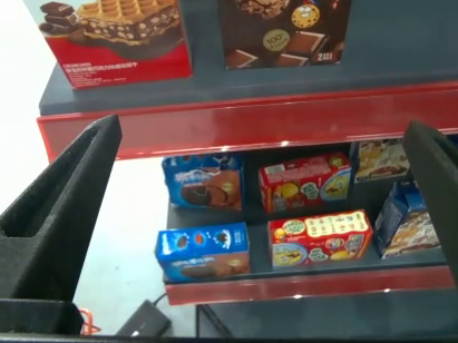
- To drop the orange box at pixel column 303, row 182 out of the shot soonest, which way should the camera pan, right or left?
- Left.
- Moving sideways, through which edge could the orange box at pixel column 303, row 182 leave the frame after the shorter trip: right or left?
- Right.
